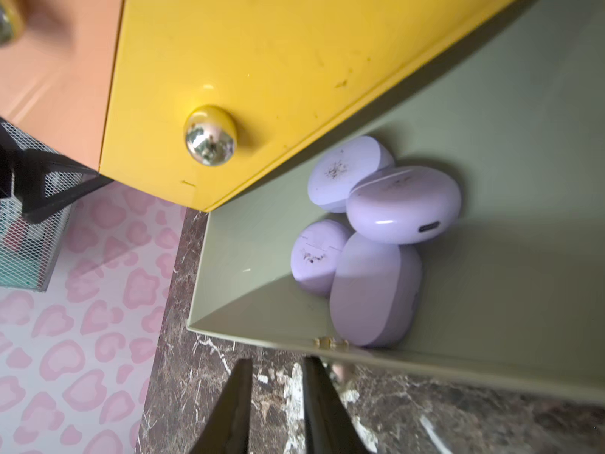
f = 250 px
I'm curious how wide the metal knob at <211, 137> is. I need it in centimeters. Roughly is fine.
Around 2 centimeters
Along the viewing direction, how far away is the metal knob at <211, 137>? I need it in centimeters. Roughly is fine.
Around 10 centimeters
